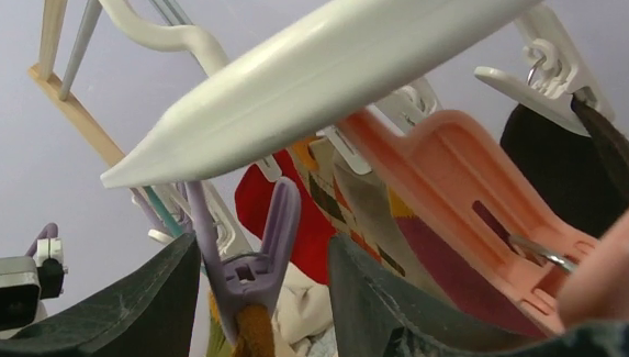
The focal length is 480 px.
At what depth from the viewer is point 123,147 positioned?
33.62 inches

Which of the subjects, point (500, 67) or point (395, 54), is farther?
point (500, 67)

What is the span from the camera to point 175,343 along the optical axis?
0.104 metres

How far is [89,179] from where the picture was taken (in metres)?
0.820

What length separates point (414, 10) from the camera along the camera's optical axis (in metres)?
0.085

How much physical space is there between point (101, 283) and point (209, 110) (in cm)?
84.1

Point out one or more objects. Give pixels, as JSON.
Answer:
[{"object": "empty peach clip", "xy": [498, 214]}]

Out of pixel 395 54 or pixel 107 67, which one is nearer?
pixel 395 54

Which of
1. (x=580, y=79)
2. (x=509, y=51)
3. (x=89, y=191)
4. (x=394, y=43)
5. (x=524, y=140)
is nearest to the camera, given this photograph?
(x=394, y=43)

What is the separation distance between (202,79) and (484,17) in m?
0.911

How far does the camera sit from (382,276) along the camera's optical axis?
10.5 centimetres

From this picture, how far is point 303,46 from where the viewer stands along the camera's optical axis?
89 mm

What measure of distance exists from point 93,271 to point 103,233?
71 millimetres

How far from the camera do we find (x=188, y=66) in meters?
0.930

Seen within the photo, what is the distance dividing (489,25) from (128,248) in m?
0.869

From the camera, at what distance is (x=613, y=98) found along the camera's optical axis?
1.570ft

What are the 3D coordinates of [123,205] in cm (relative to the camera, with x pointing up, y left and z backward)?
(-5.1, 35.5, -85.0)

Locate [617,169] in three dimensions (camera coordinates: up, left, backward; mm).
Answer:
(3, -101, -169)
